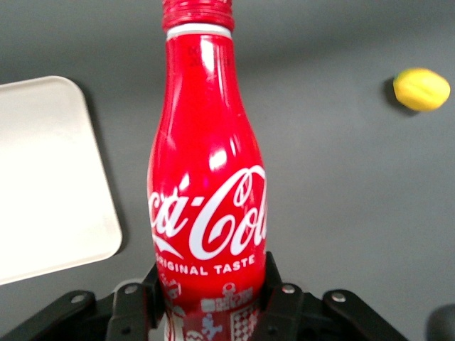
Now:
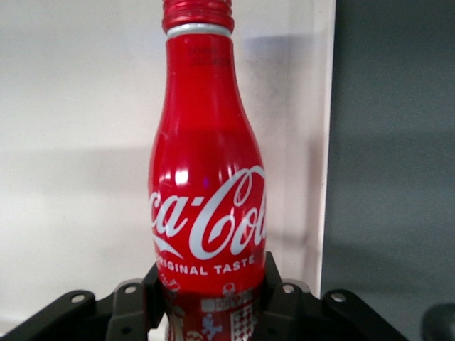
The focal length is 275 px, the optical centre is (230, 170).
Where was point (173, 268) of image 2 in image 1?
moved
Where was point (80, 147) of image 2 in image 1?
out of view
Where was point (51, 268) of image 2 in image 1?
out of view
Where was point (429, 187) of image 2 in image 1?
hidden
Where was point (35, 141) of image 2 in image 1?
out of view
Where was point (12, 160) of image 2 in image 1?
out of view
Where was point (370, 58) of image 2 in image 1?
[113, 114]
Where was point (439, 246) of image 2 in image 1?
hidden
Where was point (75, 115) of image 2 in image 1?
out of view
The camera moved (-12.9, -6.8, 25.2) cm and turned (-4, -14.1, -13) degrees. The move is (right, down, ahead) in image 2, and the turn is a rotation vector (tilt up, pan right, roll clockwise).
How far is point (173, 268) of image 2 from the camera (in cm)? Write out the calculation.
Same point in image 1: it moved, so can't triangulate
Estimated depth ~ 11.1 cm
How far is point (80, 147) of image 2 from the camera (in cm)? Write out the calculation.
Same point in image 1: out of view, so can't triangulate
Estimated depth ~ 20.2 cm
